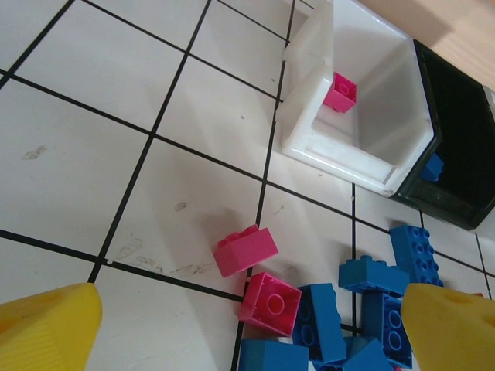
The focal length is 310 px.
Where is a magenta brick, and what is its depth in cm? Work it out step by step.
Position in the image: (343, 93)
Opposite edges: (336, 111), (347, 80)
Size in pixels = √((347 − 336)² + (111 − 80)²) = 33 px
True size ≈ 3.8 cm
Depth = focal length × true size ÷ size in pixels = 310 × 3.8 ÷ 33 = 35.7 cm
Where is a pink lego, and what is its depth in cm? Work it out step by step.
Position in the image: (271, 303)
Opposite edges: (245, 294), (296, 312)
Size in pixels = √((296 − 245)² + (312 − 294)²) = 54 px
True size ≈ 3.6 cm
Depth = focal length × true size ÷ size in pixels = 310 × 3.6 ÷ 54 = 20.7 cm
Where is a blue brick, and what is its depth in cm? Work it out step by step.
Position in the image: (361, 274)
Opposite edges: (338, 272), (409, 278)
Size in pixels = √((409 − 338)² + (278 − 272)²) = 71 px
True size ≈ 5.7 cm
Depth = focal length × true size ÷ size in pixels = 310 × 5.7 ÷ 71 = 24.9 cm
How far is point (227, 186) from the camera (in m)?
0.246
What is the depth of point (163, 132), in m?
0.240
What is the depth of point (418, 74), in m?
0.305
